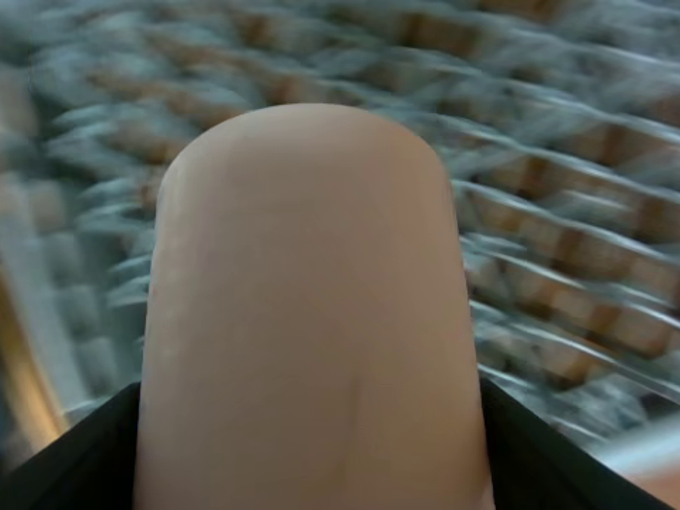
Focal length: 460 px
In this image, the depth of the surface at [6, 38] is roughly 0.334 metres.
Between the surface at [242, 238] and the surface at [619, 373], the one that lies farther from the camera is the surface at [619, 373].
Ranking the surface at [295, 197] and the surface at [608, 170] by depth, the farther comes out as the surface at [608, 170].
The z-distance from the camera to the surface at [391, 346] is 0.073 metres.
The estimated distance from the surface at [295, 197] to the surface at [242, 238] is 0.011 metres.
The distance separating the surface at [608, 170] and the surface at [619, 373] is roughly 0.135 metres.
The camera sees the surface at [628, 33] at a depth of 0.316 metres.
